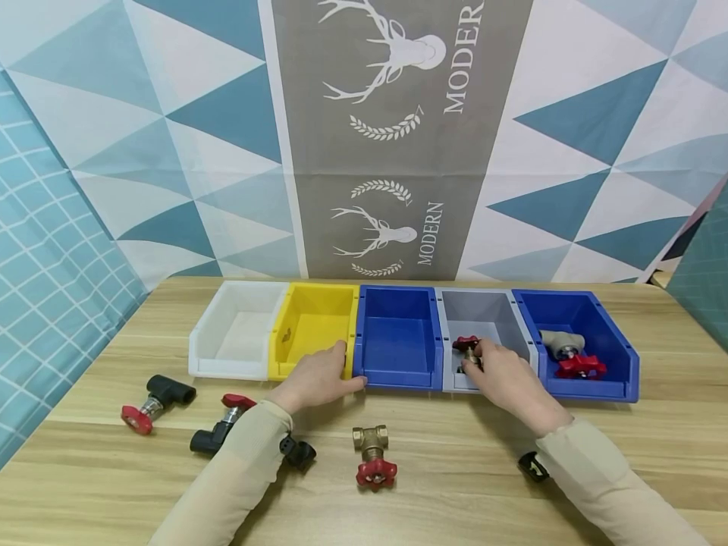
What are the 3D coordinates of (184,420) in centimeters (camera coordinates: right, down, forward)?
(-24.6, 22.5, 47.1)

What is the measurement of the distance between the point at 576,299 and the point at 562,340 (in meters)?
0.093

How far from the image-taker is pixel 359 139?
0.514 meters

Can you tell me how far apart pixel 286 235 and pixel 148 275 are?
0.321 metres

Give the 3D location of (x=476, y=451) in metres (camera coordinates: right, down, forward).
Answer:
(0.138, 0.245, 0.444)

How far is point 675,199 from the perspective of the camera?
0.580 m

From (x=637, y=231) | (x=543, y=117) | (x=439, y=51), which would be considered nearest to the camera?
(x=439, y=51)

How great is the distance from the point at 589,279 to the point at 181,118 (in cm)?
78.0

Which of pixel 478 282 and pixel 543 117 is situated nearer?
pixel 543 117

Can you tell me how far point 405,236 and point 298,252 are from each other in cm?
21.2

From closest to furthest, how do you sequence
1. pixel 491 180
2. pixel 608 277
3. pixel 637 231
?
pixel 491 180 < pixel 637 231 < pixel 608 277

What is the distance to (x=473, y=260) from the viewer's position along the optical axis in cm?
68.2

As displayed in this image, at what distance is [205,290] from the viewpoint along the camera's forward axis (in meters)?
0.725

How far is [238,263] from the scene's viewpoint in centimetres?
71.2

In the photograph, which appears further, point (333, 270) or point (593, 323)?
point (333, 270)

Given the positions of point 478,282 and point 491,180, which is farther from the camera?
point 478,282

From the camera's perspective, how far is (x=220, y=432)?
427 mm

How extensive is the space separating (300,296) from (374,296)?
0.421 ft

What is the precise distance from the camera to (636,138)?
517 millimetres

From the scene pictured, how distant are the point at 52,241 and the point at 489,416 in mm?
715

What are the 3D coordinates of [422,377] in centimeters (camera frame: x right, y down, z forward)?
(8.0, 16.0, 49.0)

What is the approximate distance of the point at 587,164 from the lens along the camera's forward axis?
0.544 metres

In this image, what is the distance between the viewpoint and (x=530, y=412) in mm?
390
